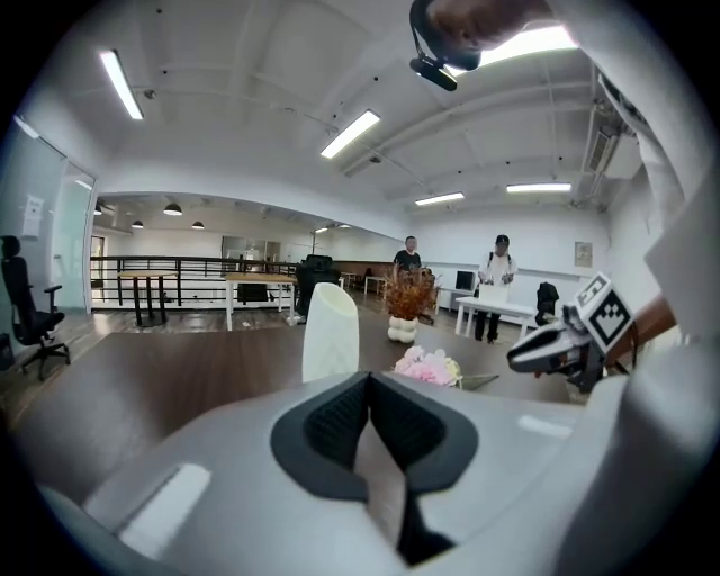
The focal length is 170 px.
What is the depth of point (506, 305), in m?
1.59
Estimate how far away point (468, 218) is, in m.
4.05
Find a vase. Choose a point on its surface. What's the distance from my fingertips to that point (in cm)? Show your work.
Where the fingertips would meet: at (375, 364), depth ~ 11.0 cm
Vase: at (332, 332), depth ~ 18.1 cm
Forward = object depth - fingertip depth = 18.1 - 11.0 = 7.1 cm
Right of the fingertips ~ -4.2 cm
Down from the fingertips ~ -0.3 cm
Total distance = sqrt(forward**2 + right**2 + down**2) = sqrt(7.1**2 + (-4.2)**2 + (-0.3)**2) = 8.3 cm
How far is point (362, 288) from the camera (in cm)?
626.0
